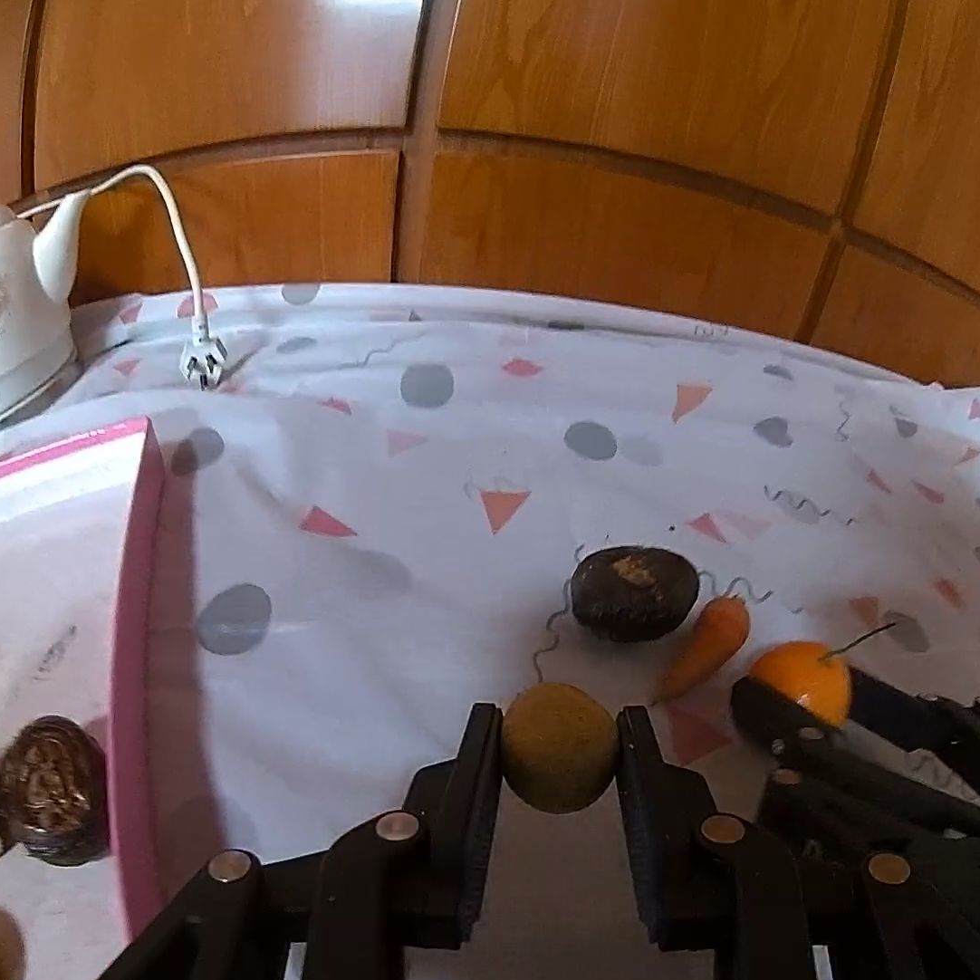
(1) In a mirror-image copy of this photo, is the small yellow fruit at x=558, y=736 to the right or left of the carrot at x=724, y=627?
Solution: right
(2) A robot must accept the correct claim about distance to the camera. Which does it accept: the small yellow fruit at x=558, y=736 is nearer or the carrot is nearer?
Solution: the small yellow fruit is nearer
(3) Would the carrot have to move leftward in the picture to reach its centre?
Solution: yes
